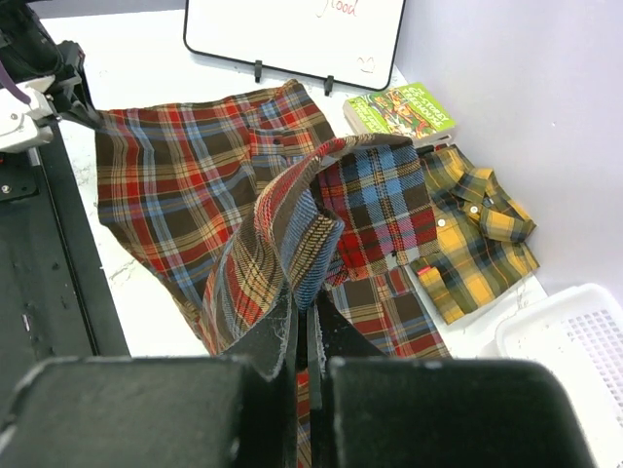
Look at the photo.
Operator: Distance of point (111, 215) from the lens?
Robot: roughly 55.8 centimeters
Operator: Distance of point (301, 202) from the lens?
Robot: roughly 11.6 centimeters
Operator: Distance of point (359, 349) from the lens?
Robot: roughly 8.1 centimeters
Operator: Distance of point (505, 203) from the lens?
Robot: roughly 71.2 centimeters
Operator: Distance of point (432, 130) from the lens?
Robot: roughly 75.0 centimeters
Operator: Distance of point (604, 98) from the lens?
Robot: roughly 53.8 centimeters
